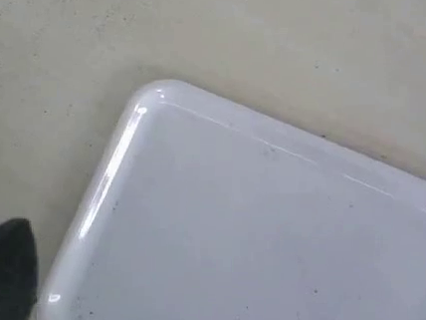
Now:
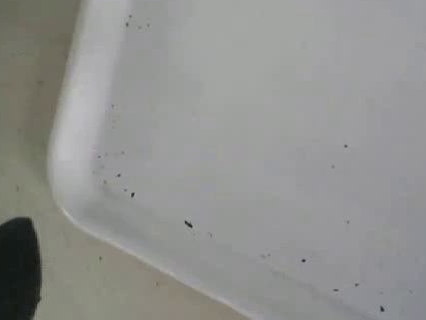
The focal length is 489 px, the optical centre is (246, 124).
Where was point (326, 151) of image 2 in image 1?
[234, 310]
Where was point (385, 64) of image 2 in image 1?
[272, 262]
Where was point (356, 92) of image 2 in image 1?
[255, 276]
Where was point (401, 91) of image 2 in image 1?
[280, 279]
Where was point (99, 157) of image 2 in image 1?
[78, 298]
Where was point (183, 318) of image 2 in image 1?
out of view
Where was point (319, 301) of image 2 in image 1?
out of view
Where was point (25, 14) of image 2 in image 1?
[36, 189]
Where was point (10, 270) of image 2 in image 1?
on the gripper
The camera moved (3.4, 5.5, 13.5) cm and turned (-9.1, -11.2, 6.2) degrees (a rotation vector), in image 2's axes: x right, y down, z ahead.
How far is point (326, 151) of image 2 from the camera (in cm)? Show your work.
Match in image 1: (234, 310)
Lens distortion: small
Corrected for the turn = (234, 310) rotated by (9.1, 11.2, -6.2) degrees = (344, 223)
Shift in y = 223 - 151 = 72 px
Pixels from centre = 223 - 124 = 99 px
Depth = (focal length · move down - pixels from centre · move ahead) / shift = (489 · 5.5 - 99 · 13.5) / 72 = (2689.5 - 1336.5) / 72 = 1353 / 72 = 18.8 cm
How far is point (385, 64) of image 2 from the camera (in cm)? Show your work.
Match in image 1: (272, 262)
Lens distortion: small
Corrected for the turn = (272, 262) rotated by (9.1, 11.2, -6.2) degrees = (379, 175)
Shift in y = 175 - 64 = 111 px
Pixels from centre = 175 - 124 = 51 px
Depth = (focal length · move down - pixels from centre · move ahead) / shift = (489 · 5.5 - 51 · 13.5) / 111 = (2689.5 - 688.5) / 111 = 2001 / 111 = 18.0 cm
